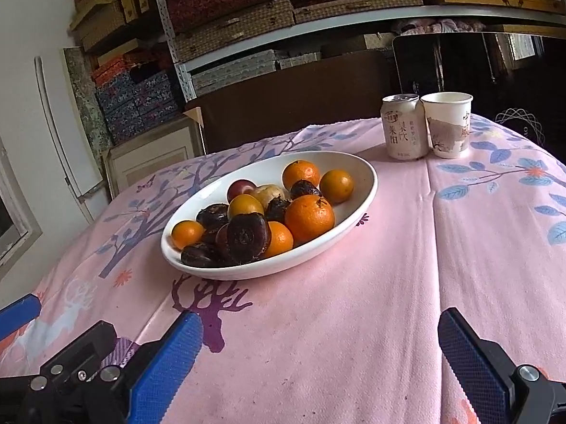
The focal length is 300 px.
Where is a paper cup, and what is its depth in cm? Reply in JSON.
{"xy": [448, 110], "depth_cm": 33.0}
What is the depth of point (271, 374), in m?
0.178
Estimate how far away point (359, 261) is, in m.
0.253
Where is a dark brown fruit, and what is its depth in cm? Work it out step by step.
Location: (248, 234)
Opposite edges: (245, 214), (253, 260)
Apparent span = √((253 − 245)² + (260 − 214)²) = 47 px
Physical span ≈ 3.7 cm
Depth = focal length × physical span / apparent span = 300 × 3.7 / 47 = 23.6 cm
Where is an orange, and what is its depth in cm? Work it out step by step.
Location: (310, 216)
Opposite edges: (288, 228), (329, 204)
Apparent span = √((329 − 288)² + (228 − 204)²) = 48 px
Physical span ≈ 4.2 cm
Depth = focal length × physical span / apparent span = 300 × 4.2 / 48 = 26.2 cm
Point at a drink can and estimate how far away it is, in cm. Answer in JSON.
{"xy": [403, 115], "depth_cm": 36.7}
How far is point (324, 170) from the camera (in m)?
0.394
